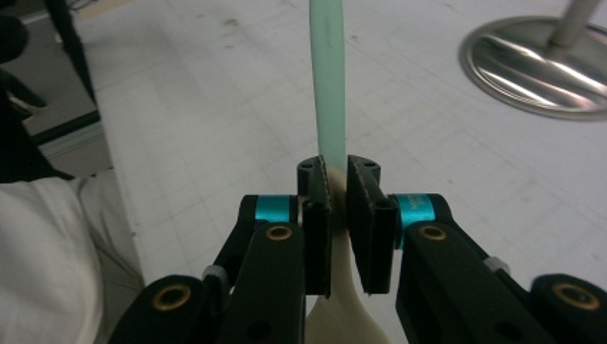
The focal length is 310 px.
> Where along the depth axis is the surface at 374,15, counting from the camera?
35 centimeters
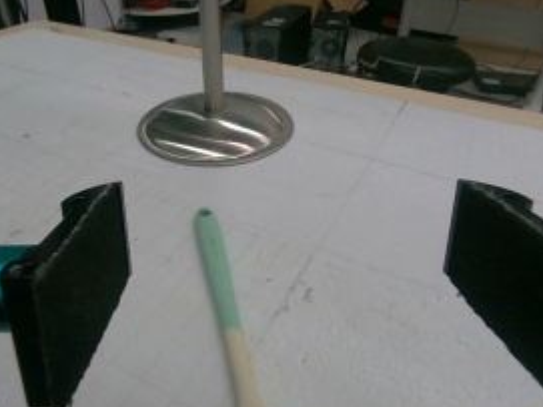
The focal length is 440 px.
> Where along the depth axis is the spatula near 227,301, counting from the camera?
25 centimeters
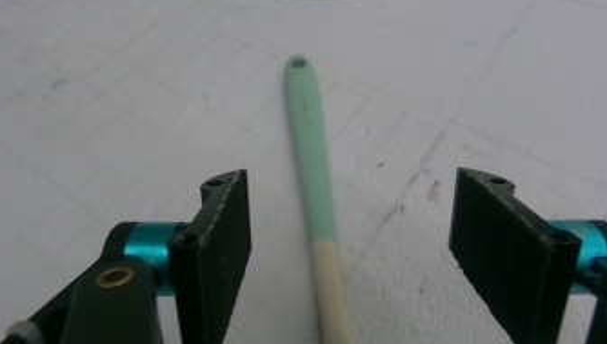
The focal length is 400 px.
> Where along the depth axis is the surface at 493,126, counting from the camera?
18 centimeters
